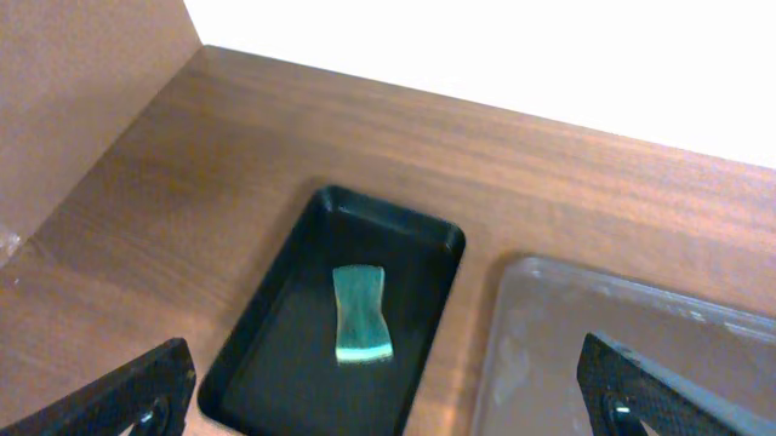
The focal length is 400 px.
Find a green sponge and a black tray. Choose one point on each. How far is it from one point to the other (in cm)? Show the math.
Green sponge: pixel (361, 316), depth: about 40.0 cm
Black tray: pixel (388, 362), depth: about 40.4 cm
Difference across the image: about 5.6 cm
Depth difference = 40.4 - 40.0 = 0.4 cm
Total distance = sqrt(difference across the image^2 + depth difference^2) = sqrt(5.6^2 + 0.4^2) = 5.6 cm
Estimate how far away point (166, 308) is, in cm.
43.6
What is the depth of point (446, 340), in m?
0.42
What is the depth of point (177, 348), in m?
0.09
